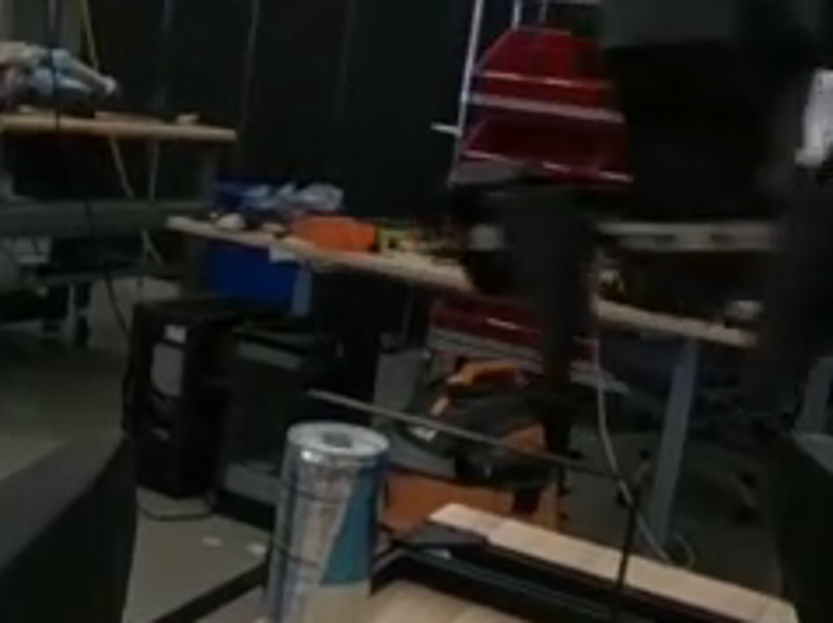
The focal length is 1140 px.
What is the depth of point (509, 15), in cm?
454.4
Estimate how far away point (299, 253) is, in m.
3.282
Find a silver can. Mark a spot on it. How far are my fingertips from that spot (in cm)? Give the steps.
Where the fingertips would meet: at (487, 496), depth ≈ 11.0 cm
Silver can: at (320, 558), depth ≈ 57.1 cm
Forward = object depth − fingertip depth = 57.1 − 11.0 = 46.1 cm
Right of the fingertips ≈ -4.1 cm
Down from the fingertips ≈ 11.2 cm
Distance = √(forward² + right² + down²) = √(46.1² + (-4.1)² + 11.2²) = 47.6 cm
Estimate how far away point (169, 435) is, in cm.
330.5
